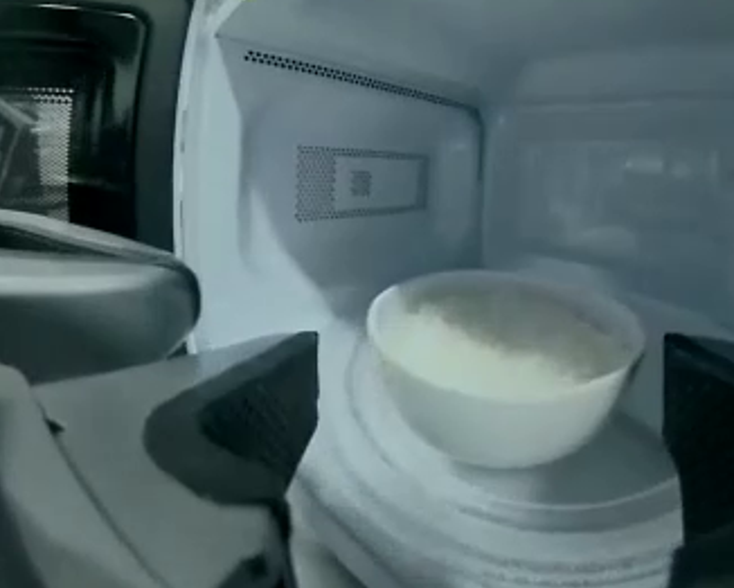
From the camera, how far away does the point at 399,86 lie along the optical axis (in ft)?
0.774

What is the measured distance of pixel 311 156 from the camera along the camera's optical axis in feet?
0.745

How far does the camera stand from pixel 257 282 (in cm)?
23.3

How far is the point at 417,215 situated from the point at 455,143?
8.1cm

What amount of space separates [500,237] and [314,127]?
210mm

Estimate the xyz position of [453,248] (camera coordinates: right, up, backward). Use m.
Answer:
(0.086, 0.044, -0.340)

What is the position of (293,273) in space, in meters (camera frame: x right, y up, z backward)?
(-0.051, 0.013, -0.251)

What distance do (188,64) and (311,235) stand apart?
0.444 ft

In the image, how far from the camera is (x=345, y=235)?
27.0cm

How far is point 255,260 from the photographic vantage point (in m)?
0.226

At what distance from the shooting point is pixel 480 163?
1.019ft

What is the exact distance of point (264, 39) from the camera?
0.508ft

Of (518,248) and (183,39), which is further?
(518,248)

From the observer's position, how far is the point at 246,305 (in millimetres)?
230

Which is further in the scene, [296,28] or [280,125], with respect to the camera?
[280,125]

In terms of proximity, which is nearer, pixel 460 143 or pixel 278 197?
pixel 278 197

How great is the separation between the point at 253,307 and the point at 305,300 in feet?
0.136

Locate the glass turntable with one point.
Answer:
(530, 564)
